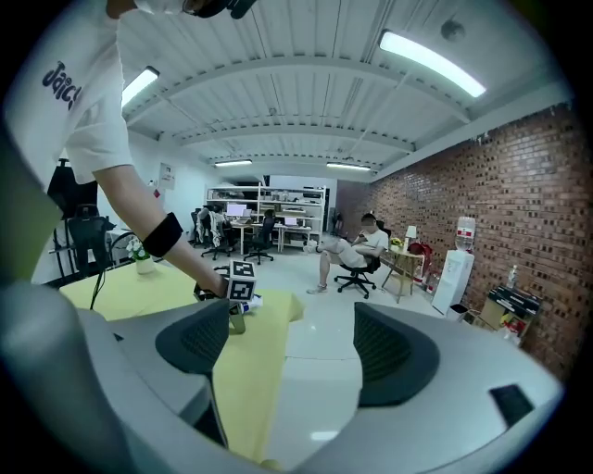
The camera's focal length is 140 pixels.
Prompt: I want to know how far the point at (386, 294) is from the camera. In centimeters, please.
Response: 178.4

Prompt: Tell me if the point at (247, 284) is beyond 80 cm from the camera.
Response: No

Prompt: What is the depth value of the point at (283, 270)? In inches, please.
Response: 101.9

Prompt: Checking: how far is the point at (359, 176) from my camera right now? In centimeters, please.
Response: 430.2

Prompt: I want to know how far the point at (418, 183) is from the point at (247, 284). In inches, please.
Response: 134.1

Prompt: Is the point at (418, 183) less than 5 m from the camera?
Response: Yes

